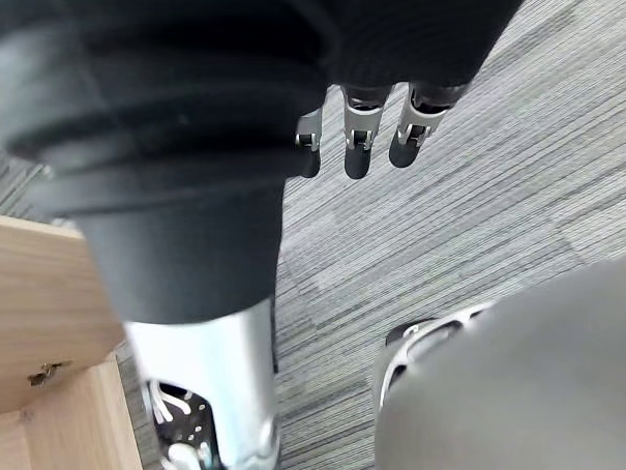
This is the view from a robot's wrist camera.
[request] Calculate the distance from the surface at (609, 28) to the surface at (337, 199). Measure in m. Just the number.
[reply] 0.541
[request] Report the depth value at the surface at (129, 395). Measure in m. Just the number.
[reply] 0.769
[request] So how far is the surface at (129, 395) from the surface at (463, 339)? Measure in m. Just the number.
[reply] 0.891
